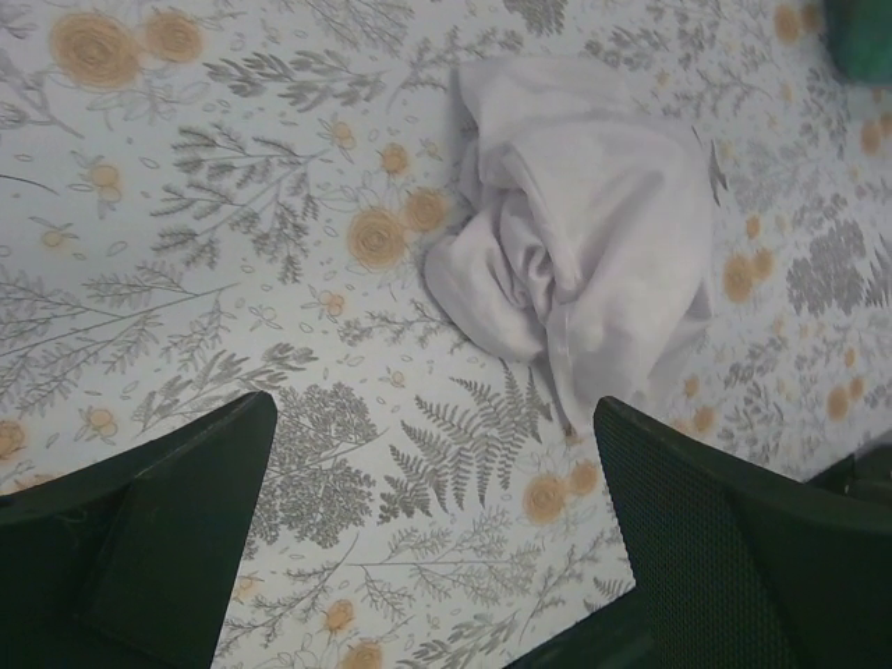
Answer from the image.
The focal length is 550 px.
From the hand's current position, the white fabric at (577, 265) is to the right.
The image puts the white fabric at a depth of 0.354 metres.
